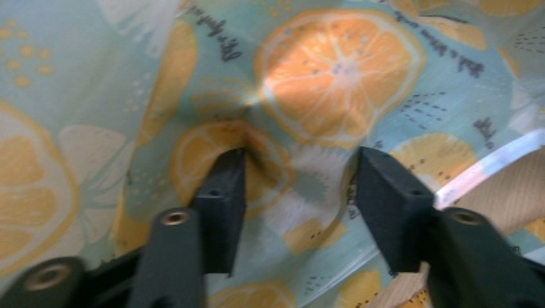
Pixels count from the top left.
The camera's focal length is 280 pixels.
the cloth @ column 341, row 66 to the spot at column 287, row 227 straight line ... 0.067 metres.
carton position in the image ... Not visible.
